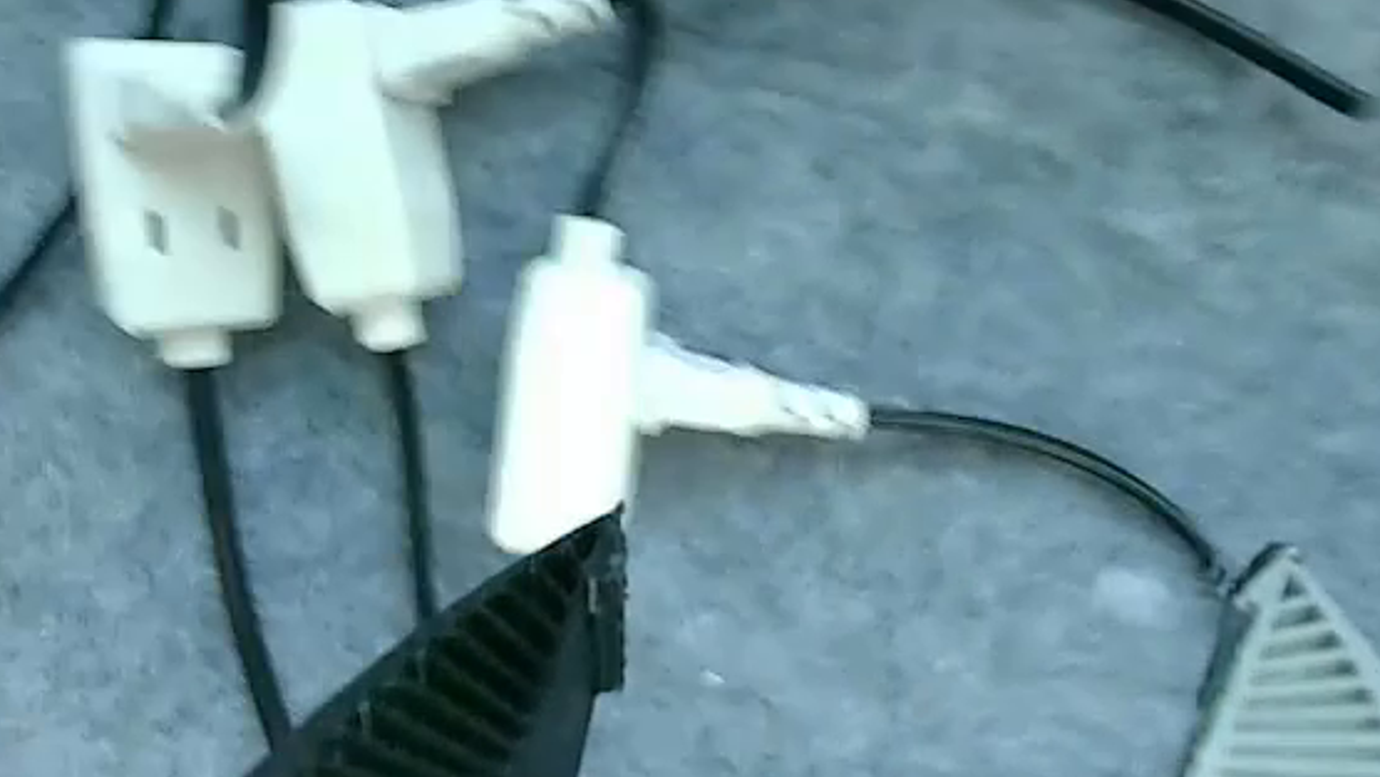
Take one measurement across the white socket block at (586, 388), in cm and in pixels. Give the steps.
Real size ~ 2.3 cm
Edges: (503, 380), (637, 394)
Apparent size = sqrt((637 - 503)**2 + (394 - 380)**2) = 135 px
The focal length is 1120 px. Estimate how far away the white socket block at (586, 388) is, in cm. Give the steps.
Depth = focal length * real size / apparent size = 1120 * 2.3 / 135 = 19.1 cm
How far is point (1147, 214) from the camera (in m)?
0.197
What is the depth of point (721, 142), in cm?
20.5
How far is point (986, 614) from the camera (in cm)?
20.9
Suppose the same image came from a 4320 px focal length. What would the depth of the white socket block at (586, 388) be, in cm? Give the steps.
Depth = focal length * real size / apparent size = 4320 * 2.3 / 135 = 73.6 cm
